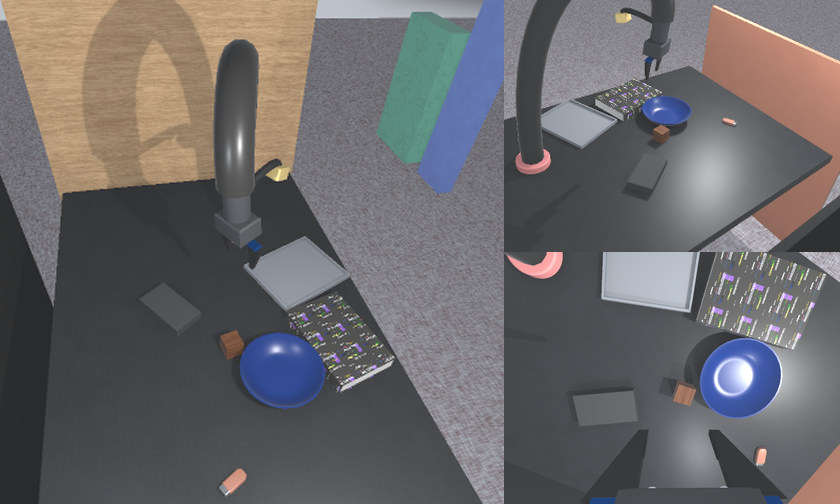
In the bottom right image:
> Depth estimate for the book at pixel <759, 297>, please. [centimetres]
31.2 centimeters
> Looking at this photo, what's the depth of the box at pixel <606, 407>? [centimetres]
36.3 centimeters
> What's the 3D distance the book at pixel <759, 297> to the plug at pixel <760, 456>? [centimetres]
35.9 centimeters
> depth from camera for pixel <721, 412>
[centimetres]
36.2 centimeters
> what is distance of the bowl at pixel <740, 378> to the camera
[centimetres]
37.5 centimeters
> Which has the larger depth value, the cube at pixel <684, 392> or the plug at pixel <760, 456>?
the plug
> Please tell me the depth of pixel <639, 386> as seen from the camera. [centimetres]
37.7 centimeters
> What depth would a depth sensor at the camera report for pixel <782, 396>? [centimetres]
39.2 centimeters
